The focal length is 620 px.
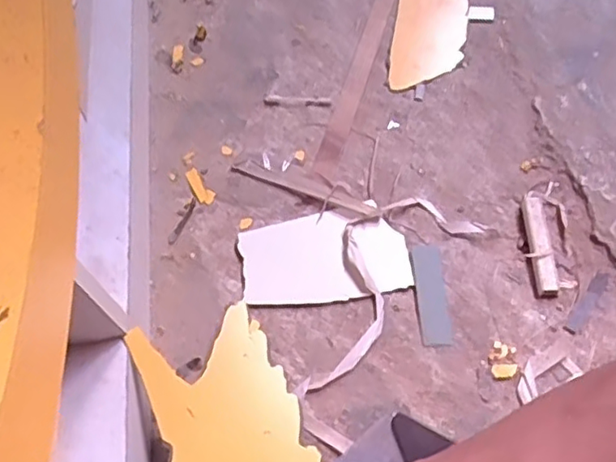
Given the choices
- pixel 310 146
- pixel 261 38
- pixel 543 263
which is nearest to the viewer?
pixel 543 263

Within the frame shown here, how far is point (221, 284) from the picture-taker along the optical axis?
2.068ft

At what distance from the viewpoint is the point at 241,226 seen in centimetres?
65.9

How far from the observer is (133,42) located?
74.0cm

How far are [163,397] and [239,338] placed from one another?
8.2 centimetres

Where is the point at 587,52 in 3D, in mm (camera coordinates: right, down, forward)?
(339, -217, 728)

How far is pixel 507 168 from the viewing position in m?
0.684

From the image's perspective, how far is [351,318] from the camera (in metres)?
0.607

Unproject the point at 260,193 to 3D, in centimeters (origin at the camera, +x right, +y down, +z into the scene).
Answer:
(-5.1, -4.1, 67.7)

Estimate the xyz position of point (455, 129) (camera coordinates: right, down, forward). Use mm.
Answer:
(171, -118, 707)

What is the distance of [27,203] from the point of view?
34.7 centimetres

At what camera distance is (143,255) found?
0.645 metres

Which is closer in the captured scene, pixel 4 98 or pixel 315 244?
pixel 4 98

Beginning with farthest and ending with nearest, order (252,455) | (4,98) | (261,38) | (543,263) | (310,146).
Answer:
(261,38) > (310,146) > (543,263) > (252,455) > (4,98)

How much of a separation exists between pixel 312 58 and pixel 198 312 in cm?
34.9

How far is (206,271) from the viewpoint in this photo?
2.095 ft

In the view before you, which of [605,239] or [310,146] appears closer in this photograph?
[605,239]

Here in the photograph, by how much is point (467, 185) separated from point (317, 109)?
199 millimetres

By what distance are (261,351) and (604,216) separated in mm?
379

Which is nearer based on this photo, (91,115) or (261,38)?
(91,115)

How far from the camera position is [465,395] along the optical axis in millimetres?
557

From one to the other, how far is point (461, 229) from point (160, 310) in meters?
0.318

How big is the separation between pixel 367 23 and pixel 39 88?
19.85 inches
